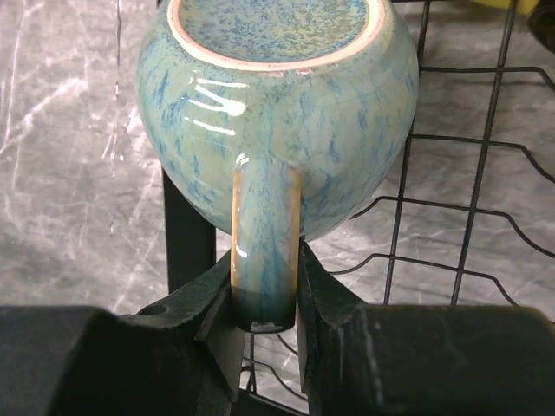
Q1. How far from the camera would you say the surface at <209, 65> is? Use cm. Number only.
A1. 9.9

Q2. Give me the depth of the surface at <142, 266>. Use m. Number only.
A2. 0.314

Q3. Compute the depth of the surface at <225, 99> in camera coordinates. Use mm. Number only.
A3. 97

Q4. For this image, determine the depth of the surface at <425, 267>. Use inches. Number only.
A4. 8.6

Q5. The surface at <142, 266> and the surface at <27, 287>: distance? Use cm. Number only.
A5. 19.3

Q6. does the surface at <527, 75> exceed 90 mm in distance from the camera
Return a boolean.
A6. true

